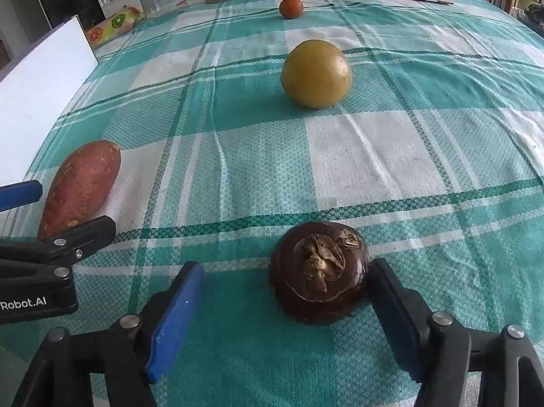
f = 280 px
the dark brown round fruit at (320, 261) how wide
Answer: Around 3.6 cm.
